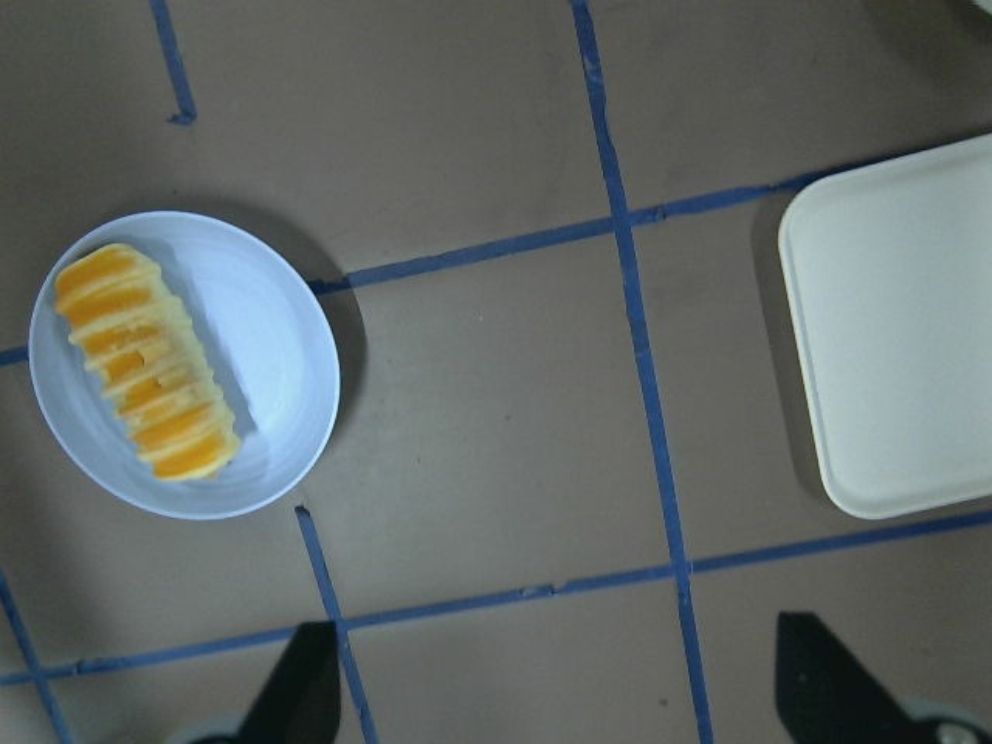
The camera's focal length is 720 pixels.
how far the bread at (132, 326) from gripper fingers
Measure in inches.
14.5 in.

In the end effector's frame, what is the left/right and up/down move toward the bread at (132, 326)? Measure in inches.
9.2 in left and 2.2 in up.

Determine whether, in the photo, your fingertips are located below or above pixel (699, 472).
Below.

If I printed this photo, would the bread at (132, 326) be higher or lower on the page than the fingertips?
Higher.

